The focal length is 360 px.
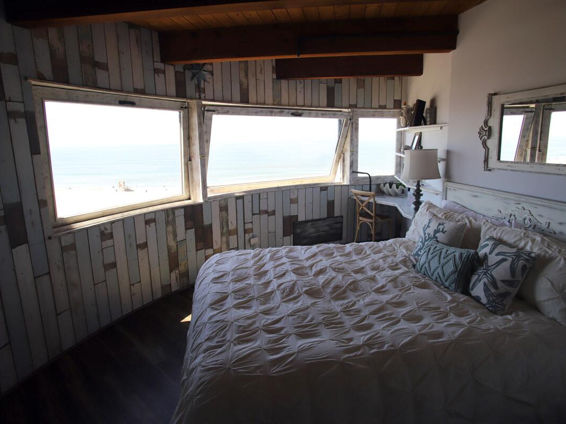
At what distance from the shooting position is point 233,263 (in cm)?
260

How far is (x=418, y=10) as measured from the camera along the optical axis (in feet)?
9.65

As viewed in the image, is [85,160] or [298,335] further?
[85,160]

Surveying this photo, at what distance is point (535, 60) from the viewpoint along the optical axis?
2340 millimetres

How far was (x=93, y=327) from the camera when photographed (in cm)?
289

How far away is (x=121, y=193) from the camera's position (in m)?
3.27

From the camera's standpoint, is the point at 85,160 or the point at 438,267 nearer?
the point at 438,267

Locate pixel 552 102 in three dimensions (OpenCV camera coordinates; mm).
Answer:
(1713, -696, 2203)

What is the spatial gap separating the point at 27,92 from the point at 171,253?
1789mm

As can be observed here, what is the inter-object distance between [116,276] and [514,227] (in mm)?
3110

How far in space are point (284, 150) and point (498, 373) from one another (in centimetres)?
345

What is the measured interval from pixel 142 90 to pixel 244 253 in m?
1.67

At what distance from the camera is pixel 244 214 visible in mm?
4213

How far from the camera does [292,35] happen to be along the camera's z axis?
3.16 m

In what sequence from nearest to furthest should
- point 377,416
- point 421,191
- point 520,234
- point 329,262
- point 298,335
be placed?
point 377,416, point 298,335, point 520,234, point 329,262, point 421,191

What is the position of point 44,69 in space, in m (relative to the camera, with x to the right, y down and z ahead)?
(-1.57, -0.94, 2.42)

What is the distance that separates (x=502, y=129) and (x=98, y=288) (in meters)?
3.40

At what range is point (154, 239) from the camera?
3.40 meters

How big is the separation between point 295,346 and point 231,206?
2635mm

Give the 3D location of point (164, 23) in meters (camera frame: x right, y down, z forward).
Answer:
(-0.96, -1.54, 2.96)

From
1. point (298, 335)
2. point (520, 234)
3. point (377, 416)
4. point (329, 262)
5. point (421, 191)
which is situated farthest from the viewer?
point (421, 191)

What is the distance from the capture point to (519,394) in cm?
148
